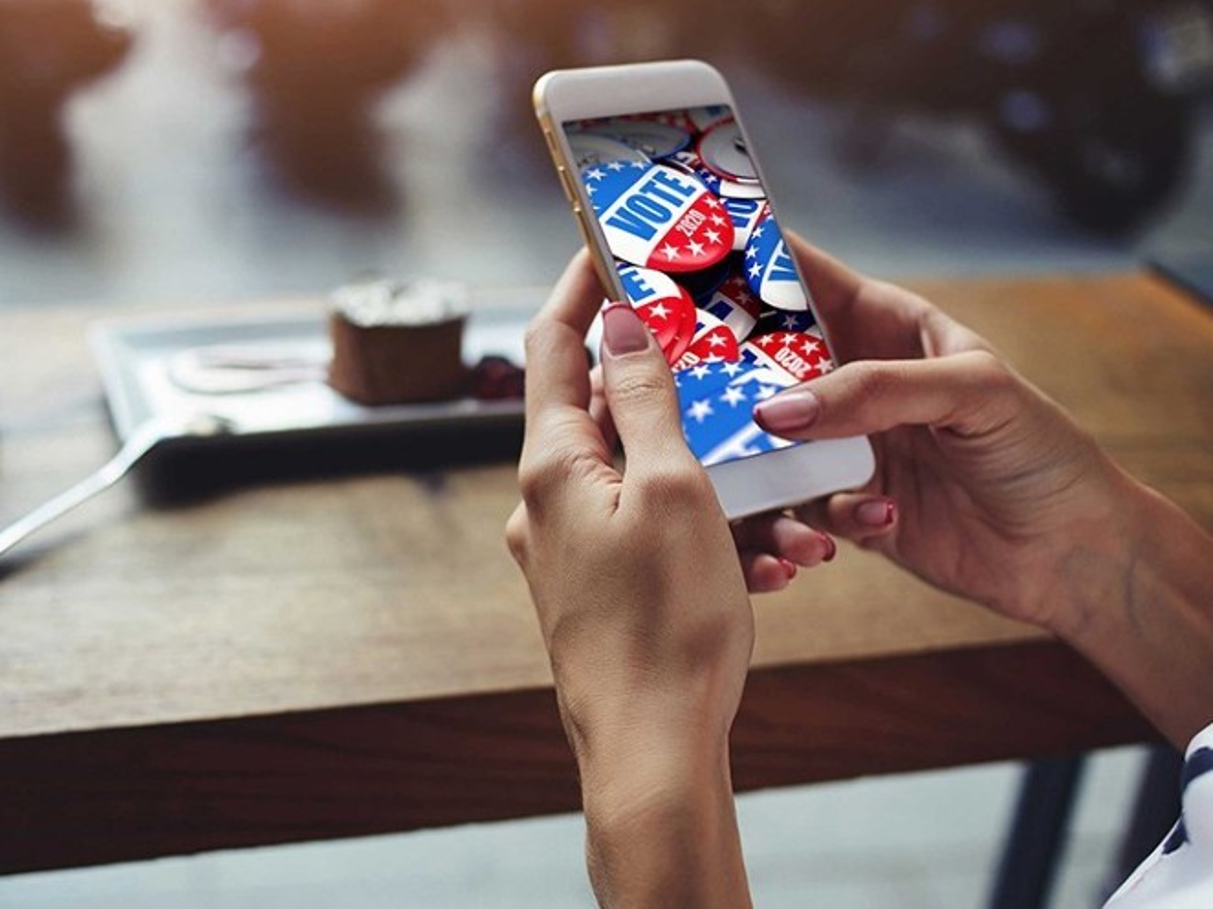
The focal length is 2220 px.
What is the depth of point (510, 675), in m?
0.70
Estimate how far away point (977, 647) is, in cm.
73.5
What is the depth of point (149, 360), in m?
0.86
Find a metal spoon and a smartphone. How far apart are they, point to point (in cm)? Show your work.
Metal spoon: pixel (79, 492), depth ≈ 76.9 cm
Smartphone: pixel (700, 266), depth ≈ 69.6 cm
Difference across the image ≈ 22.2 cm
Depth difference = 76.9 - 69.6 = 7.3 cm
Total distance = sqrt(difference across the image^2 + depth difference^2) = sqrt(22.2^2 + 7.3^2) = 23.4 cm
